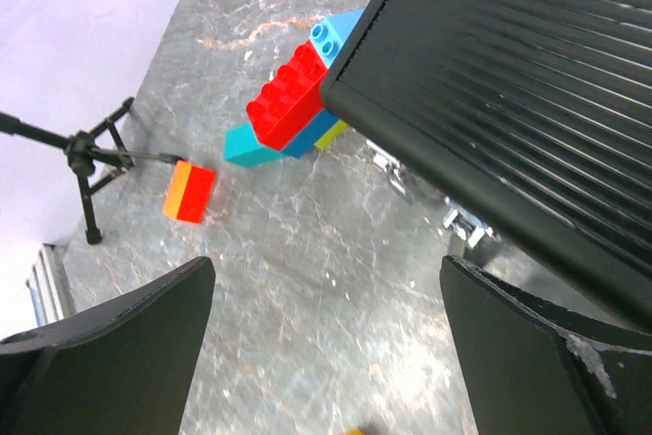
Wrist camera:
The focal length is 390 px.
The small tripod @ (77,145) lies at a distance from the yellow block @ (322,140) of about 29.3 centimeters.
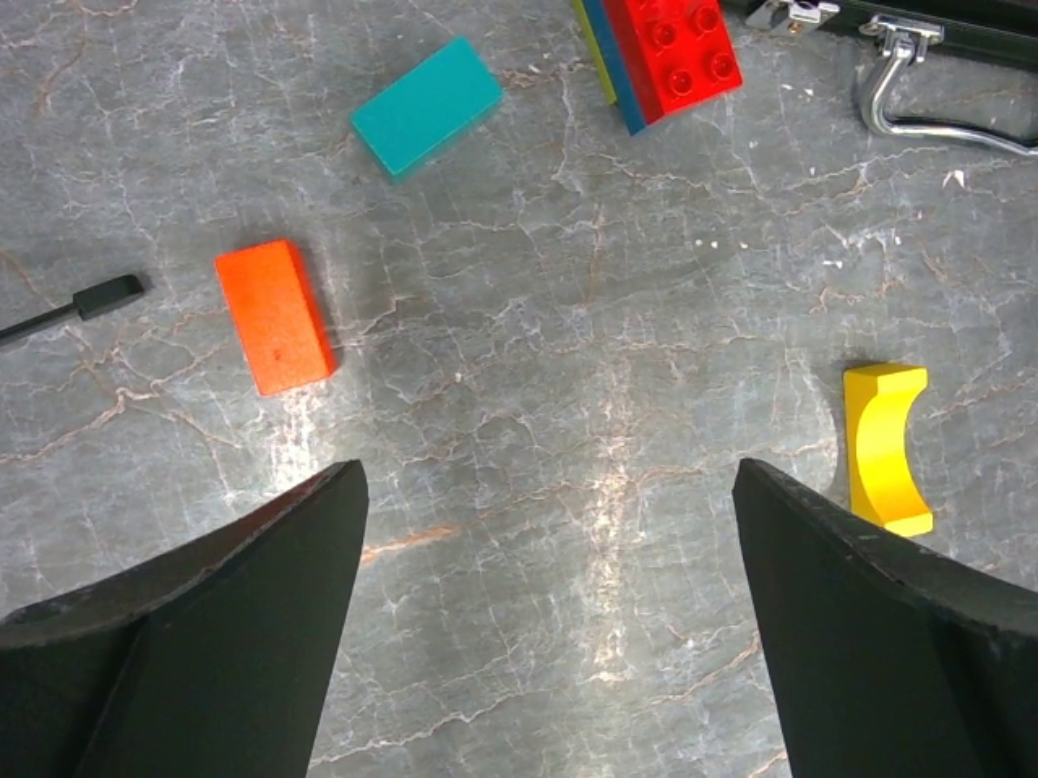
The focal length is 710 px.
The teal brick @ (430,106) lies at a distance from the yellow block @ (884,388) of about 21.7 centimeters.
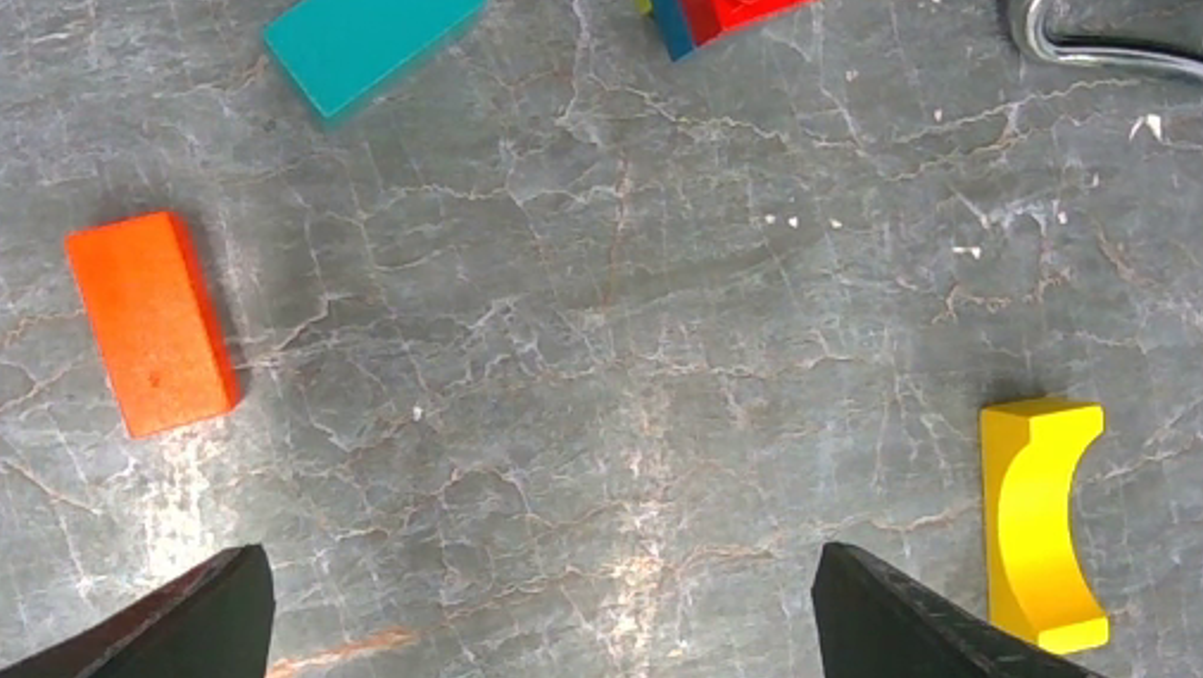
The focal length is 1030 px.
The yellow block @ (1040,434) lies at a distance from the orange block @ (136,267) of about 25.2 centimeters.
